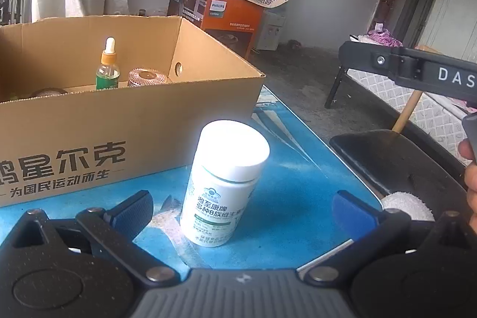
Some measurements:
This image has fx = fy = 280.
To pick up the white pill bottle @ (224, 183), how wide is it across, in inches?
1.9 inches
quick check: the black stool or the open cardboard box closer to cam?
the open cardboard box
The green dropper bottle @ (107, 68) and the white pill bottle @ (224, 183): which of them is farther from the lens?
the green dropper bottle
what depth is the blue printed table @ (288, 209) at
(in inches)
12.3 inches
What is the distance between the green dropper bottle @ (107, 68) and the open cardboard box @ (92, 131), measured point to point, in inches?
6.2 inches
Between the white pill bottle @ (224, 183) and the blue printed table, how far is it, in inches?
6.0 inches
